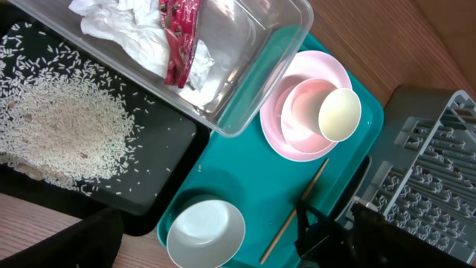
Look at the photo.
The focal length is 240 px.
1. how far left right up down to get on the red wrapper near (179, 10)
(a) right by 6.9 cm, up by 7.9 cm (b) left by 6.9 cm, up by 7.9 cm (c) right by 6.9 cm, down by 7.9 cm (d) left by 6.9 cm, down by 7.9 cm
(b) left by 6.9 cm, up by 7.9 cm
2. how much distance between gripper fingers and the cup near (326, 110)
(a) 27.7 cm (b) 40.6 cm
(a) 27.7 cm
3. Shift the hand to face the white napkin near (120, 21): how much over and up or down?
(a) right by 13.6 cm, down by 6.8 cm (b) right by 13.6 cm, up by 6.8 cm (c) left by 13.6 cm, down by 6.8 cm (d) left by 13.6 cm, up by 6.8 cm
(d) left by 13.6 cm, up by 6.8 cm
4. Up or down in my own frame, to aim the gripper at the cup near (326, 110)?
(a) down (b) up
(a) down
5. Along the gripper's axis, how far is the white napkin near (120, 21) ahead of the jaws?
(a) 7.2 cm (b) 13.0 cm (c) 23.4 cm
(c) 23.4 cm
